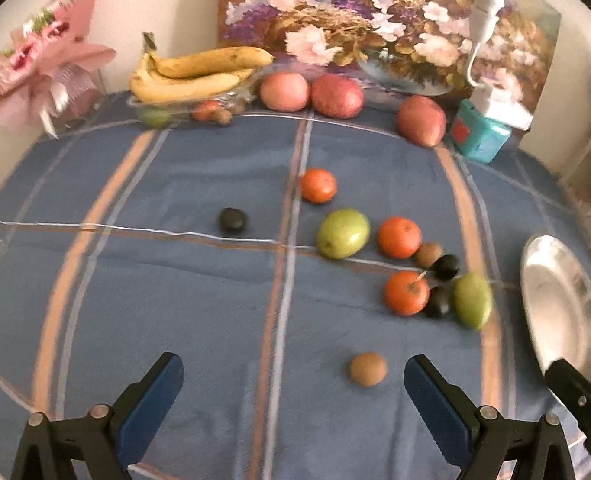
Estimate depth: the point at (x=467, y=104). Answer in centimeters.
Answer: about 33.0 cm
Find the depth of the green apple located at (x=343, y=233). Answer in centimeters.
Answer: about 22.1 cm
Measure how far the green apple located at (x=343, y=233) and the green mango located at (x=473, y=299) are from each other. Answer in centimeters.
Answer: about 13.4 cm
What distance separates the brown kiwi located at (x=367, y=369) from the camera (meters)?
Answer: about 0.170 m
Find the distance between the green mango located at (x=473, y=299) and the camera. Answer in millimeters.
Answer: about 197 mm
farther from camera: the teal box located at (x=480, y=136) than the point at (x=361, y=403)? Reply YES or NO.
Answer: YES
